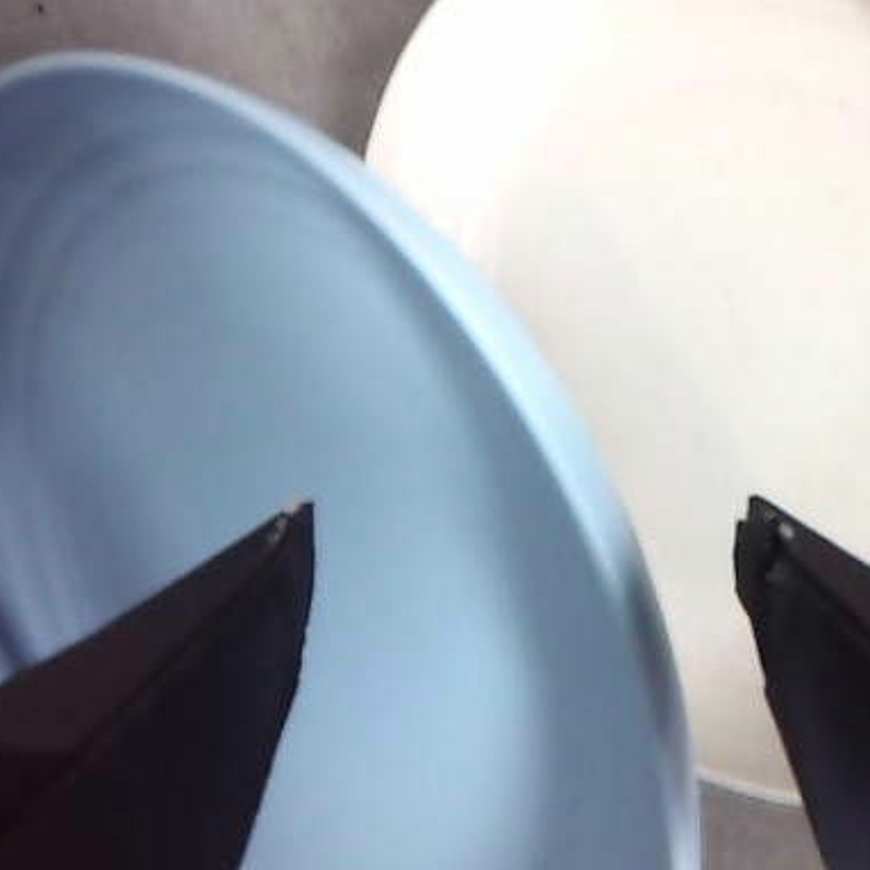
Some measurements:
[INFO] end effector aim correction toward the cream plate seen at <852, 282>: Right 2.7 inches, up 0.2 inches.
[INFO] the cream plate seen at <852, 282> forward separation from fingertips along the tool axis: 3.6 inches.
